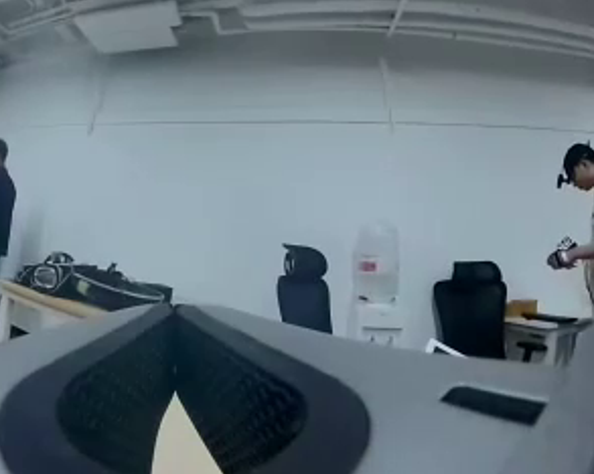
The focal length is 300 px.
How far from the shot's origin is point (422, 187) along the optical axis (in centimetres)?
237.9

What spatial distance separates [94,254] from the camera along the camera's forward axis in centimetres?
222.2

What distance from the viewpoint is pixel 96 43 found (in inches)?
78.84

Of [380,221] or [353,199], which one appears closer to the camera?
[380,221]

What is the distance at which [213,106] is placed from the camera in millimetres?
2375

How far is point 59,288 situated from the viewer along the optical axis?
3.692 feet

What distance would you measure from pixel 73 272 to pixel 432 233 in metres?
2.29

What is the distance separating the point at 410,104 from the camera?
2437 mm

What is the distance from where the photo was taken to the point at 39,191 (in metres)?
2.23

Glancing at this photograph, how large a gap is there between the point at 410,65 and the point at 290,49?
1.06 metres

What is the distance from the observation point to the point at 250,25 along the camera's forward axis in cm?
196.8

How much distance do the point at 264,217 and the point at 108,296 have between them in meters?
1.34

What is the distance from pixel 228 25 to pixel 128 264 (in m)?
2.14

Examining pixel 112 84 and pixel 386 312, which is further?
pixel 112 84

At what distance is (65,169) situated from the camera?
2.27 metres

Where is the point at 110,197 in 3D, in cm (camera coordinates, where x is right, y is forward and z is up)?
(-155.8, 226.3, 28.0)

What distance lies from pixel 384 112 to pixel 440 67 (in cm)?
72.9

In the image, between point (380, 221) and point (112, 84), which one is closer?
point (380, 221)

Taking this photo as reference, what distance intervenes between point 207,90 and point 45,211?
1.96 metres

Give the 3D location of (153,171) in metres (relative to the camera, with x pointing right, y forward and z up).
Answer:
(-1.172, 2.302, 0.520)

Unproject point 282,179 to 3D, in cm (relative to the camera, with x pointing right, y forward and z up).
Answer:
(-9.6, 234.3, 43.1)
